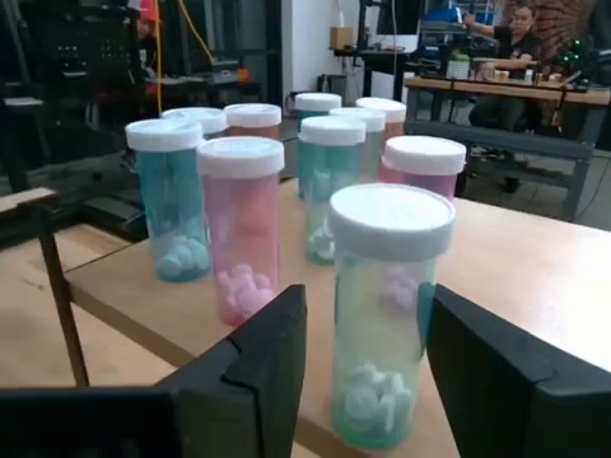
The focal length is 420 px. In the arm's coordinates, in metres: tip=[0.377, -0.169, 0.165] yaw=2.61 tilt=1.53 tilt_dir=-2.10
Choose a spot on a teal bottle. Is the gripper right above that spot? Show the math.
Teal bottle: at (387, 312)
Spot straight below the gripper: (372, 299)
Error right in the picture ≈ 0.001 m
Error up in the picture ≈ -0.021 m
Picture right, in the arm's axes = (cos(yaw), sin(yaw)) = (cos(2.61), sin(2.61)) = (-0.862, 0.507)
Picture up, in the arm's axes = (-sin(yaw), cos(yaw)) = (-0.507, -0.862)
Move = error right × picture right + error up × picture up = 0.001 × (-0.862, 0.507) + (-0.021) × (-0.507, -0.862) = (0.010, 0.019) m
Goal = tip + move = (0.377, -0.169) + (0.010, 0.019) = (0.387, -0.150) m
Length of the move = √(0.010² + 0.019²) = 0.021 m
Lined up (within 0.02 m)? 0.021 ≥ 0.02, so no
